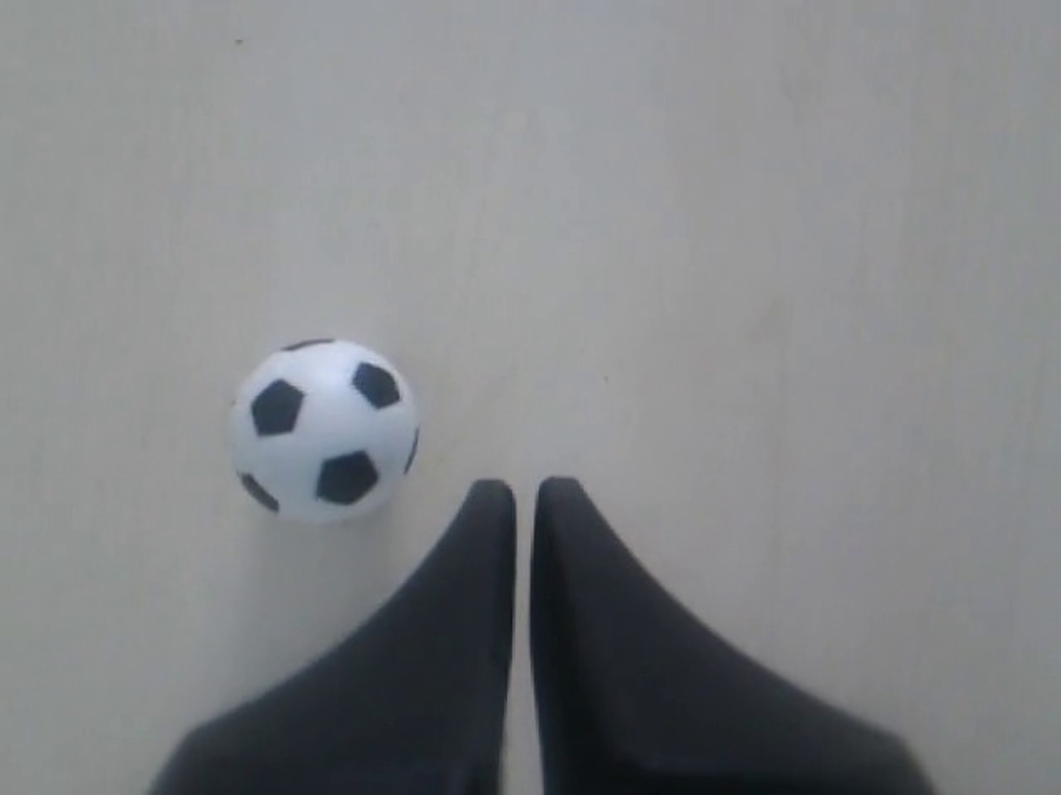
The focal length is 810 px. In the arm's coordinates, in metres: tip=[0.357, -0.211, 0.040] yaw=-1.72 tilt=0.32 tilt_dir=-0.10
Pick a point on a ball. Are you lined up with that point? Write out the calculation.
Ball: at (322, 421)
Where the gripper would land: (539, 500)
Offset right in the picture ~ -0.037 m
Offset up in the picture ~ 0.021 m
Picture right, in the arm's axes = (cos(yaw), sin(yaw)) = (cos(-1.72), sin(-1.72)) = (-0.149, -0.989)
Picture up, in the arm's axes = (-sin(yaw), cos(yaw)) = (0.989, -0.149)
Move = offset right * picture right + offset up * picture up = -0.037 * (-0.149, -0.989) + 0.021 * (0.989, -0.149) = (0.026, 0.033) m
Goal = tip + move = (0.357, -0.211) + (0.026, 0.033) = (0.383, -0.178) m
Distance to move = sqrt(0.026**2 + 0.033**2) = 0.042 m
Lined up (within 0.02 m)? 0.042 >= 0.02, so no
